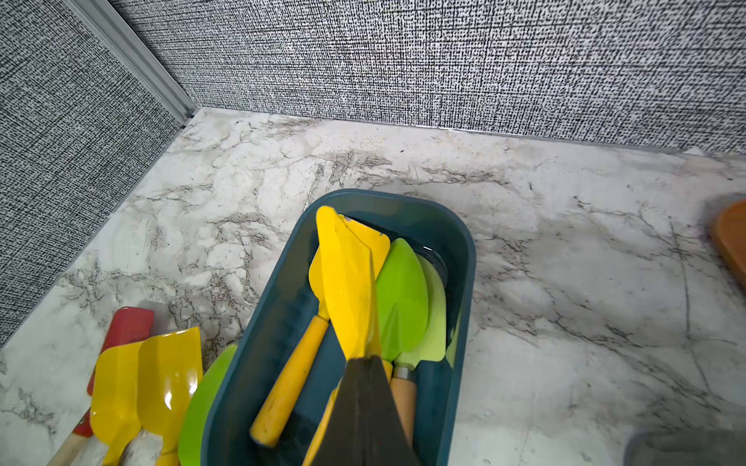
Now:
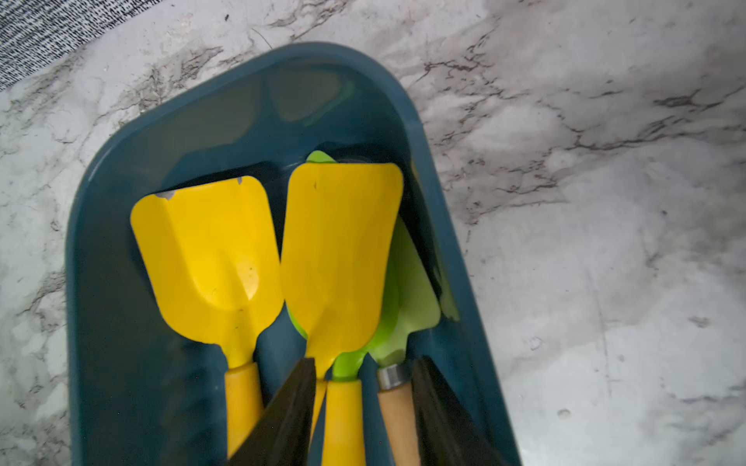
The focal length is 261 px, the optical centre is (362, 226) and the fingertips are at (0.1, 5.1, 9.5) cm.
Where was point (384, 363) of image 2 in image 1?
[403, 365]
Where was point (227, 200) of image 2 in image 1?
[368, 238]
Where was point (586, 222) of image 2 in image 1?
[544, 364]
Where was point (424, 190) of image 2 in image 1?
[464, 293]
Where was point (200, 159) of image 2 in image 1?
[365, 213]
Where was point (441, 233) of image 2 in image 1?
[462, 320]
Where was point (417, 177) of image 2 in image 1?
[465, 286]
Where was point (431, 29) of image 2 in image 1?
[504, 220]
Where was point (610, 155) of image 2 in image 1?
[571, 337]
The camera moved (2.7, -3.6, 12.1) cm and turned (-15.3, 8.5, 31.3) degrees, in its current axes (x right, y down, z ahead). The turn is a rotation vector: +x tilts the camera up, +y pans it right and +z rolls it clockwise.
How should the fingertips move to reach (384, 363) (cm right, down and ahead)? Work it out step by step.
Match in image 1: (403, 365)
Lens distortion: small
Corrected for the turn = (403, 365) rotated by (15.3, -8.5, -31.3) degrees = (405, 259)
Disparity in y = 259 - 363 = -104 px
Pixels from centre = 259 - 226 = 33 px
Depth = (focal length * move down - pixels from centre * move ahead) / disparity = (261 * (-3.6) - 33 * 12.1) / (-104) = (-939.6 - 399.3) / (-104) = -1338.9 / (-104) = 12.9 cm
Right of the camera ≈ 1.1 cm
Down from the camera ≈ 6.3 cm
From the fingertips = (right, down, depth) - fingertips = (1.1, 6.3, 12.9) - (0.1, 5.1, 9.5) = (1.0, 1.2, 3.4) cm
Between the fingers? no
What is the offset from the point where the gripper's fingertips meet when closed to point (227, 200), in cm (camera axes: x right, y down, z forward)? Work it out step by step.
Match in image 1: (368, 238)
Lens distortion: small
Corrected for the turn = (368, 238) rotated by (15.3, -8.5, -31.3) degrees = (317, 176)
Disparity in x = 317 - 227 = 90 px
Pixels from centre = 317 - 362 = -45 px
Depth = (focal length * move right - pixels from centre * move ahead) / disparity = (261 * 2.7 - (-45) * 12.1) / 90 = (704.7 - (-544.5)) / 90 = 1249.2 / 90 = 13.9 cm
Right of the camera = (x - centre x) * depth / focal length = (227 - 362) * 13.9 / 261 = -7.2 cm
Down from the camera = (y - centre y) * depth / focal length = (200 - 226) * 13.9 / 261 = -1.4 cm
From the fingertips = (right, down, depth) - fingertips = (-7.2, -1.4, 13.9) - (0.1, 5.1, 9.5) = (-7.3, -6.5, 4.4) cm
Between the fingers? no
